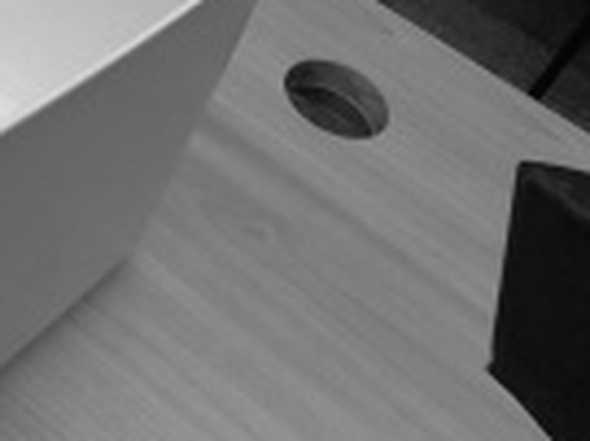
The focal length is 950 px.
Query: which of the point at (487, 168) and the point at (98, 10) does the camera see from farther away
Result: the point at (487, 168)
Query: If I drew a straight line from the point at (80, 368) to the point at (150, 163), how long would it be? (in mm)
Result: around 82 millimeters
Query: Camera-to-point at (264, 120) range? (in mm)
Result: around 406 millimeters
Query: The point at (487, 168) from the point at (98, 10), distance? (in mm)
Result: around 205 millimeters
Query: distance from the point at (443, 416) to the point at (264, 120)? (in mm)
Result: around 138 millimeters
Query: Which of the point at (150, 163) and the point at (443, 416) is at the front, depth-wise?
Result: the point at (150, 163)
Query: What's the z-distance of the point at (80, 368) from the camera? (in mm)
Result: around 300 millimeters
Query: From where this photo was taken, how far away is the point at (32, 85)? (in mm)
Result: around 333 millimeters
